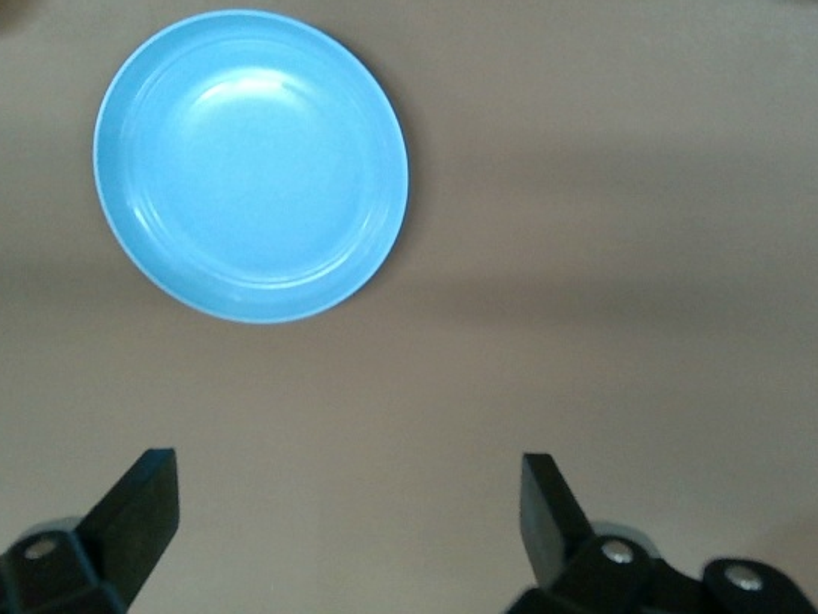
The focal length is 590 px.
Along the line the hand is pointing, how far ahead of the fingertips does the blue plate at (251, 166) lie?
About 23.3 centimeters.
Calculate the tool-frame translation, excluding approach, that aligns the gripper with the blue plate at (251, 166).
8.0 centimeters left, then 9.1 centimeters up.
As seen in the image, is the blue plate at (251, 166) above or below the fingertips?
Above.
